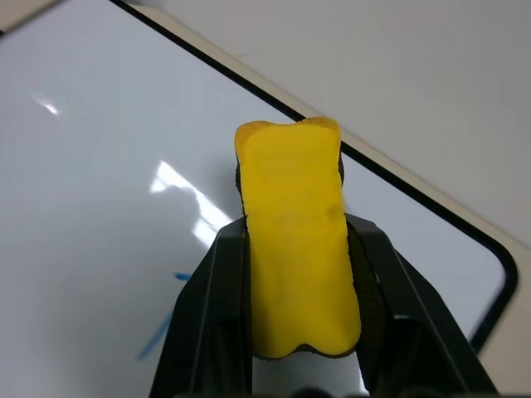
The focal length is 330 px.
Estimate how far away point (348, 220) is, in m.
0.091
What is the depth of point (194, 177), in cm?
14.7
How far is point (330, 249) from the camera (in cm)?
8.2
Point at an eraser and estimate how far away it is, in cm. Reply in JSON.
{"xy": [297, 249], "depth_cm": 8.2}
